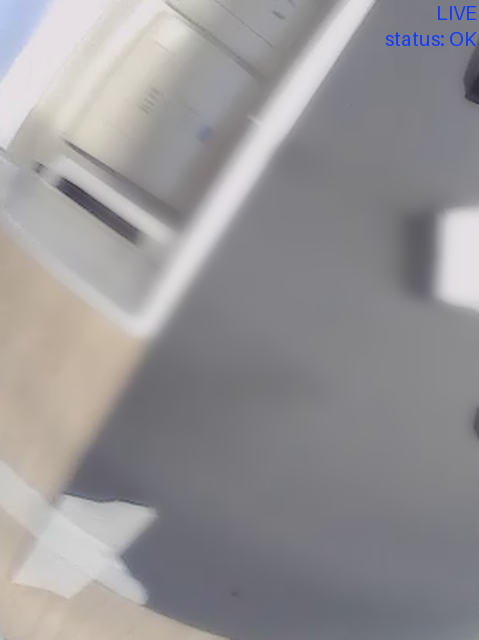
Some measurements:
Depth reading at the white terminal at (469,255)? Somewhere near 11.9 centimeters.
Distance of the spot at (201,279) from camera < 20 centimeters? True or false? true
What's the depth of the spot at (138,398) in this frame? Depth: 14.4 centimeters.
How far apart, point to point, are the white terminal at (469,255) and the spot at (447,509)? Approximately 9.1 centimeters.
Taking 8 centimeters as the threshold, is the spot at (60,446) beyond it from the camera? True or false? true
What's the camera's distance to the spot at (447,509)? Depth: 13.7 centimeters.
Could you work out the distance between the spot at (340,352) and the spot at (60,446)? Straight line: 10.0 centimeters.
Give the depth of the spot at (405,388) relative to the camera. I'd say 13.4 centimeters.
